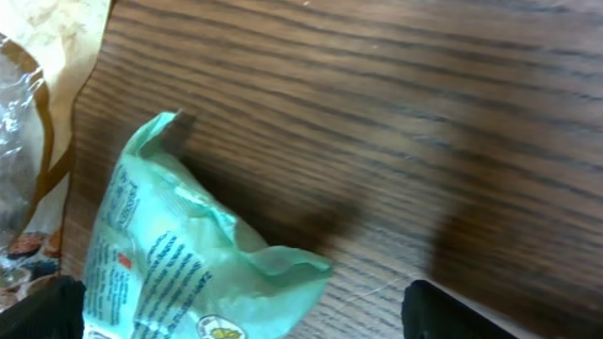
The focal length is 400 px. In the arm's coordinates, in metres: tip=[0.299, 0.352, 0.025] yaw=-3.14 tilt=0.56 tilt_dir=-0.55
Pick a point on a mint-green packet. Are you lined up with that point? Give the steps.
Mint-green packet: pixel (199, 294)
Where the gripper would land: (254, 296)
Offset right in the picture: about -0.015 m
Offset up in the picture: about -0.002 m
Picture right, in the arm's axes = (cos(yaw), sin(yaw)) = (cos(-3.14), sin(-3.14)) = (-1.000, -0.002)
Picture up, in the arm's axes = (-sin(yaw), cos(yaw)) = (0.002, -1.000)
Move = offset right * picture right + offset up * picture up = -0.015 * (-1.000, -0.002) + (-0.002) * (0.002, -1.000) = (0.015, 0.002) m
Goal = tip + move = (0.299, 0.352) + (0.015, 0.002) = (0.314, 0.354) m
Distance to move = sqrt(0.015^2 + 0.002^2) = 0.015 m
Lined up (within 0.02 m)? 0.015 < 0.02, so yes
